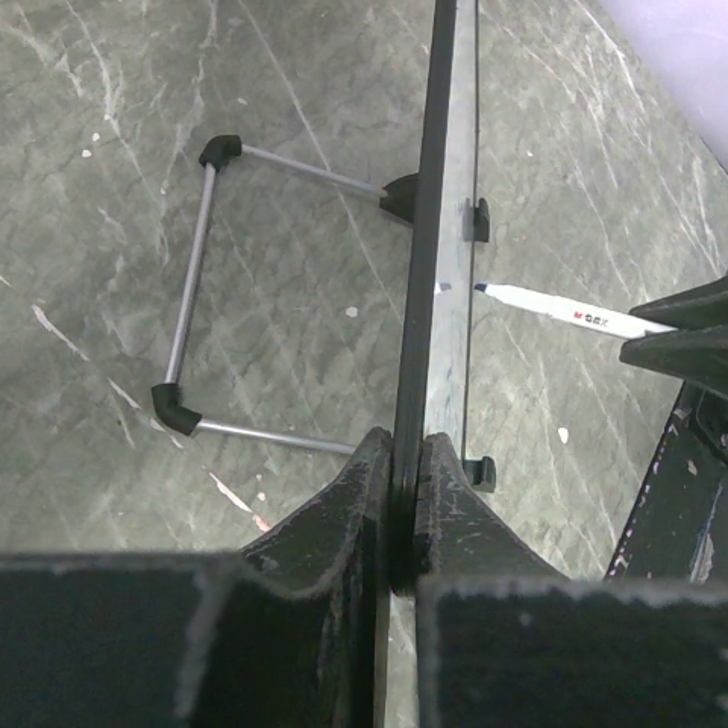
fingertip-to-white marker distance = 0.157 meters
